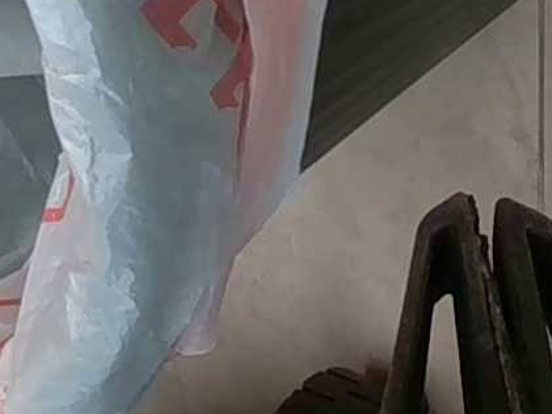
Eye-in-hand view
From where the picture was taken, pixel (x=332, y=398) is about 48.4 cm away.
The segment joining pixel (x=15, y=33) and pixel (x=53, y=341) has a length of 17.2 cm.
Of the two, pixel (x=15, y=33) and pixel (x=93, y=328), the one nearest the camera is pixel (x=93, y=328).
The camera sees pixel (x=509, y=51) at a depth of 38.2 cm.
